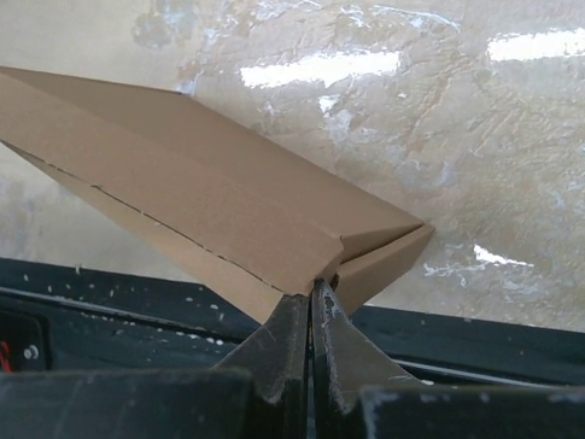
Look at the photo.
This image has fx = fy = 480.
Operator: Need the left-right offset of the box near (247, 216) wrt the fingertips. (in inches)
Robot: 0.9in to the left.
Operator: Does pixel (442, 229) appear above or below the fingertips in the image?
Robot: Above.
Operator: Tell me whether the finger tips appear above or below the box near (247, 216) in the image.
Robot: Below.
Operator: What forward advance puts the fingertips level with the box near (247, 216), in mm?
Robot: Around 35mm.
